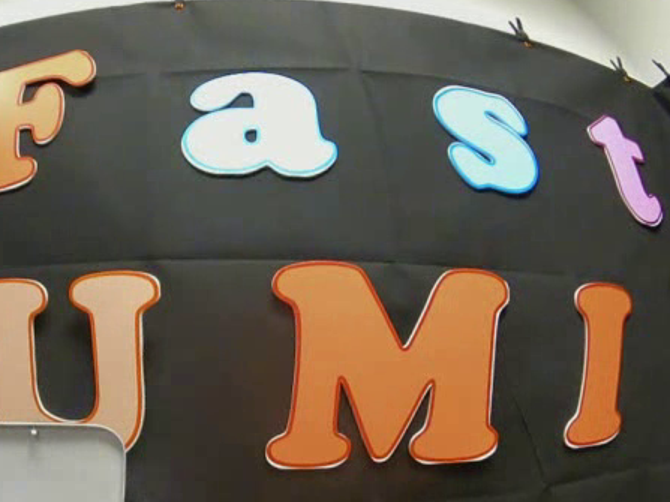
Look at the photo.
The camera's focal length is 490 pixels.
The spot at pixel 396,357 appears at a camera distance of 692 mm.
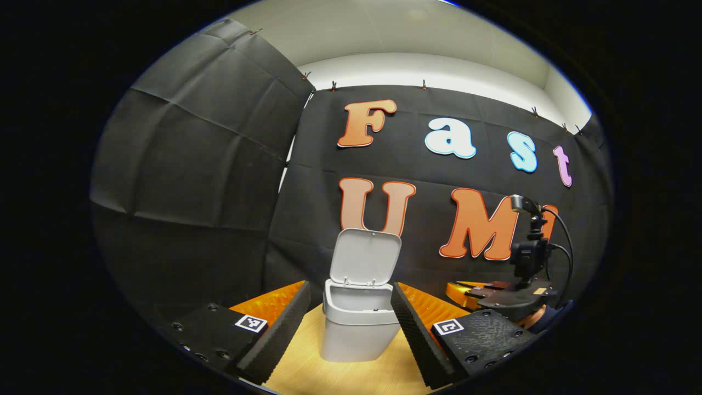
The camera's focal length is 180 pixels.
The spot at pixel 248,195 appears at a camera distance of 686 mm.
